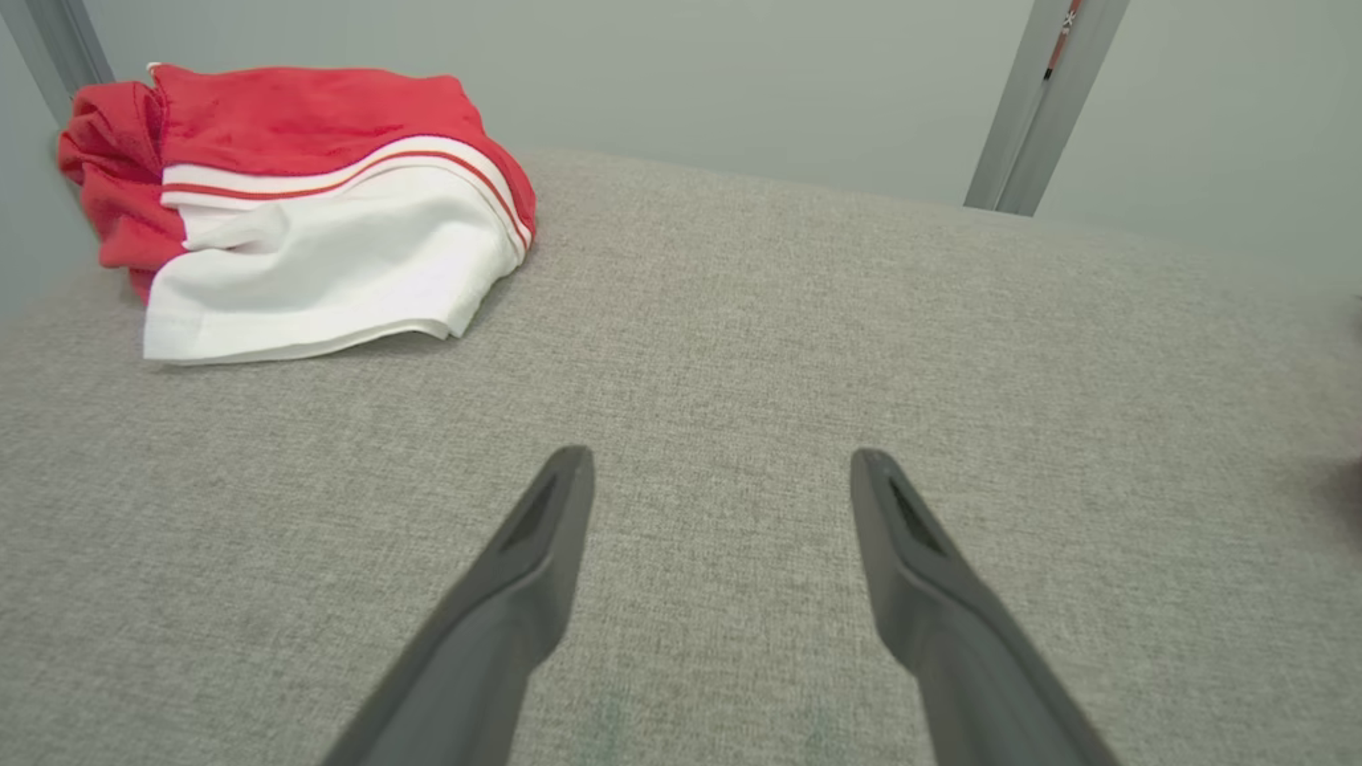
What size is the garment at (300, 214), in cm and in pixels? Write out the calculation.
Real span ≈ 16.8 cm
Opposite edges: (86, 214), (534, 214)
Span in the image = 534 - 86 = 448 px
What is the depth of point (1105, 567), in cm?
18.1
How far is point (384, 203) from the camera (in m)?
0.225
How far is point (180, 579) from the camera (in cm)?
16.0
